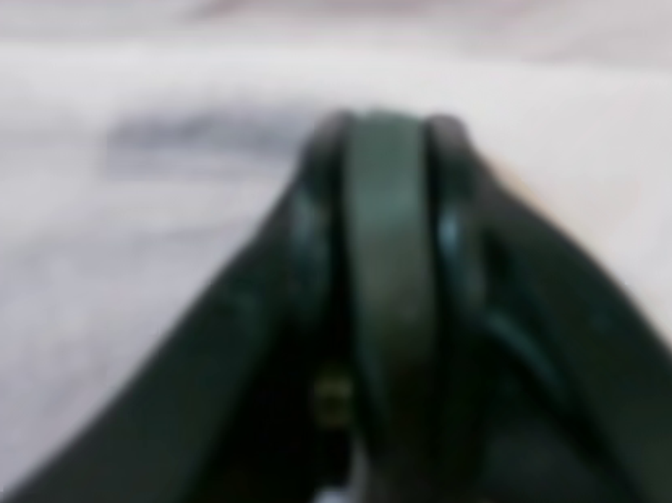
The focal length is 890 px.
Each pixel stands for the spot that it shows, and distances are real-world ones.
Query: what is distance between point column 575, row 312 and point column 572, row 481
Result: 0.6 inches
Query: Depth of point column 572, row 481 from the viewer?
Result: 2.9 inches
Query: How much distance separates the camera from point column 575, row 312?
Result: 3.2 inches
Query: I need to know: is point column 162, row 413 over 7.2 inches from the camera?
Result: no
